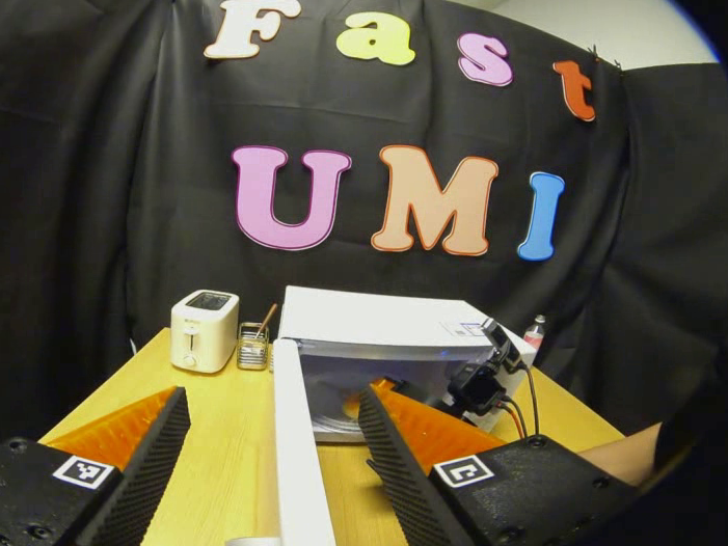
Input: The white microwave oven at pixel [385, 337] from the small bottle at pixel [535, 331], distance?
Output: 0.640 m
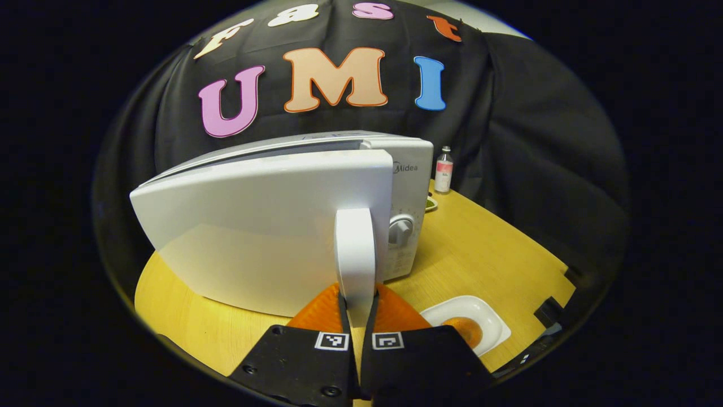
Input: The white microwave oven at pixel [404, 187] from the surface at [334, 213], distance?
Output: 0.106 m
